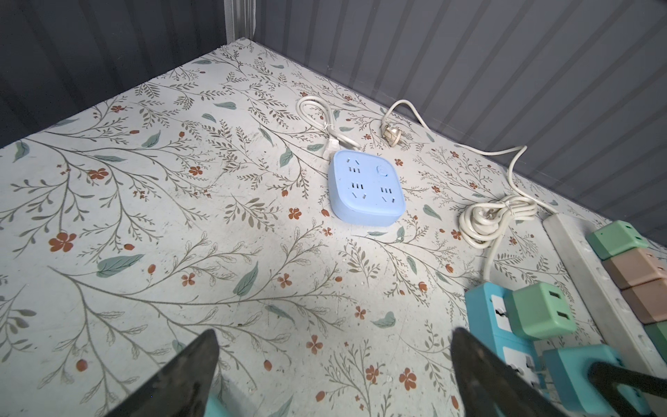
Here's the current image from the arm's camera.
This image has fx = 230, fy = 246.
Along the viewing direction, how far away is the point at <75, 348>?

About 17.1 centimeters from the camera.

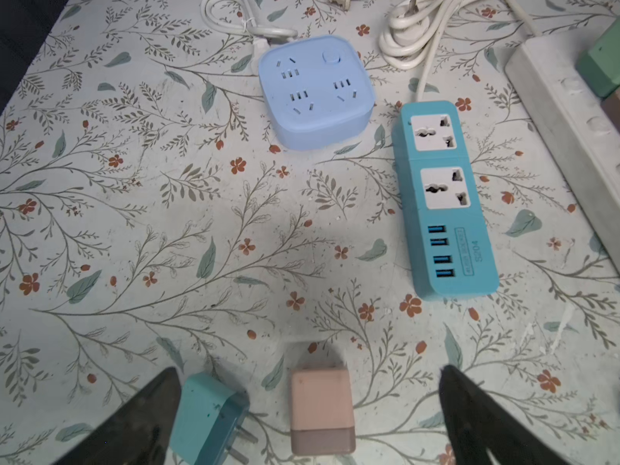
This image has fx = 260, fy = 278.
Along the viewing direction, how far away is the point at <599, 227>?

About 21.4 centimeters from the camera.

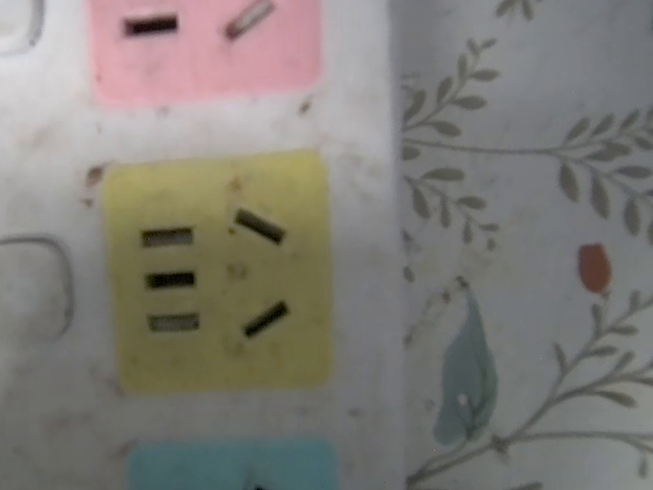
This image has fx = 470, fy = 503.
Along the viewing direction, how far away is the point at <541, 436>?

About 11.9 centimeters from the camera.

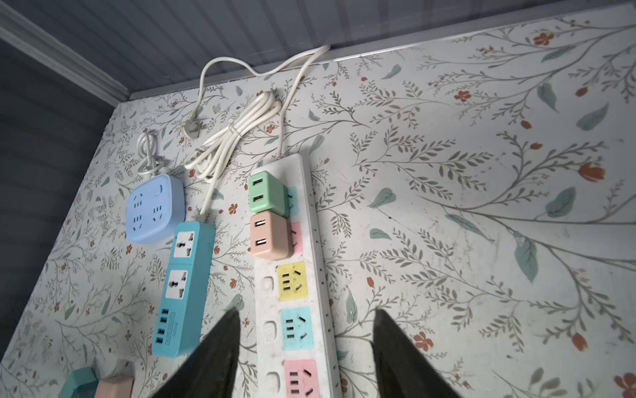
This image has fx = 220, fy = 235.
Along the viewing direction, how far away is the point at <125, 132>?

About 54.8 centimeters from the camera.

